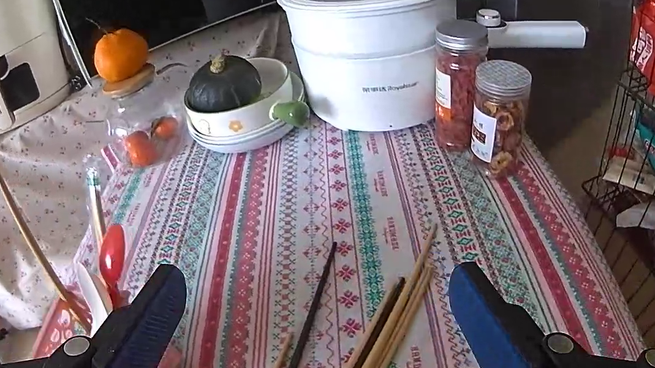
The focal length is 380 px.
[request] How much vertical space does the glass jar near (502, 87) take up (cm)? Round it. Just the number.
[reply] 12
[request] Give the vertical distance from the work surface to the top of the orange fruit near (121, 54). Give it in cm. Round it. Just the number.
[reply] 19
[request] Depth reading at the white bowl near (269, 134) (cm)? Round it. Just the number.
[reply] 47
